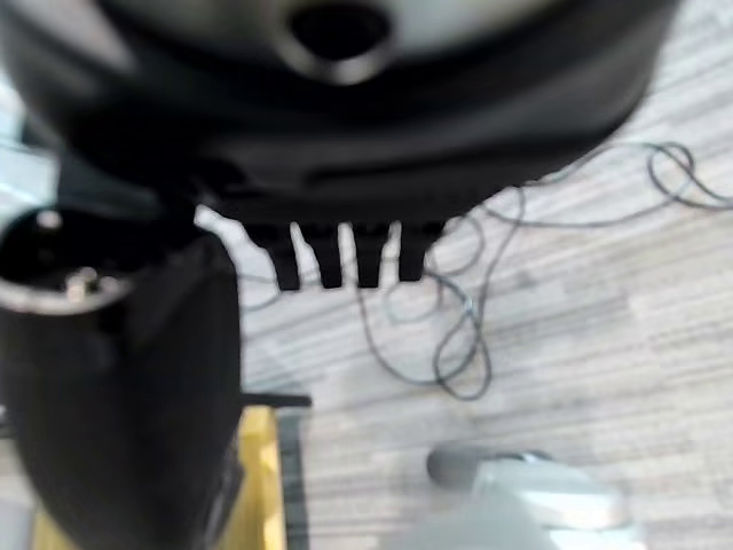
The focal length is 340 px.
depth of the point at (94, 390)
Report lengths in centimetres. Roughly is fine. 6 centimetres
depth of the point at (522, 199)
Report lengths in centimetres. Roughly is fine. 58 centimetres
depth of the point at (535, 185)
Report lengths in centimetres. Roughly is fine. 57 centimetres
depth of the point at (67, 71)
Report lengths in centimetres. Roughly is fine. 4 centimetres
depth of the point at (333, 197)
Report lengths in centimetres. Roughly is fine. 6 centimetres
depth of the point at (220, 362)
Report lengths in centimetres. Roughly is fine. 8 centimetres
